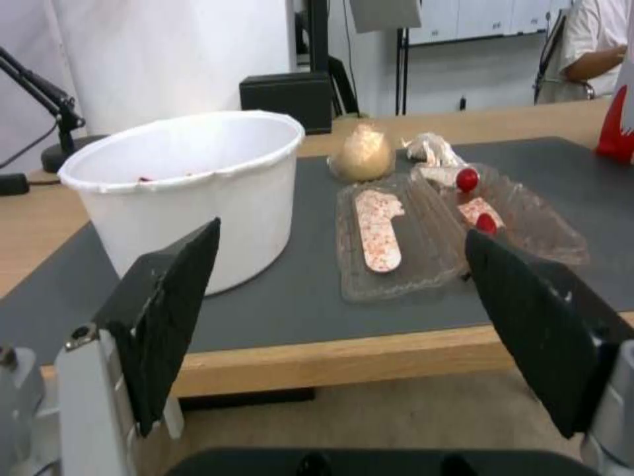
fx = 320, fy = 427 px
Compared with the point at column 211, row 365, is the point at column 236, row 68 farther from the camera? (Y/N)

Y

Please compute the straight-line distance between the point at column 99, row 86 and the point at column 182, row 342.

94.0 cm

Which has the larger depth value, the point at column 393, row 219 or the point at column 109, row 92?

the point at column 109, row 92

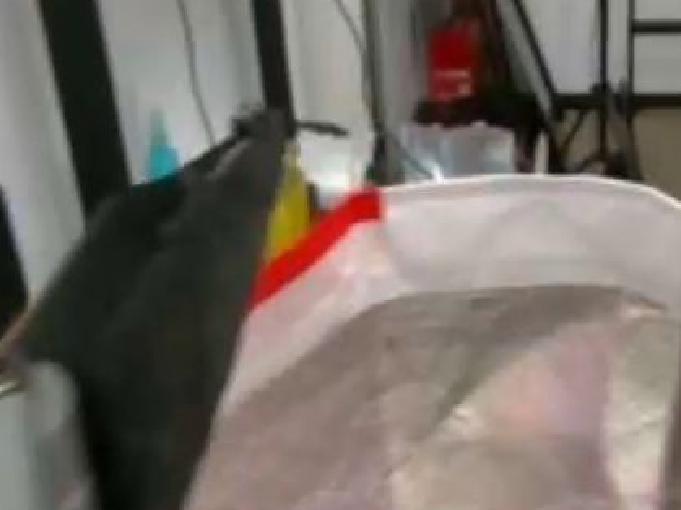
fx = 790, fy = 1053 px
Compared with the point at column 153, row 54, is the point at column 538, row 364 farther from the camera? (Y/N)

N

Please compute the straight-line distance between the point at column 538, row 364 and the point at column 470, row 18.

275.2 cm

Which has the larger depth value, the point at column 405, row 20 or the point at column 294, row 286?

the point at column 405, row 20

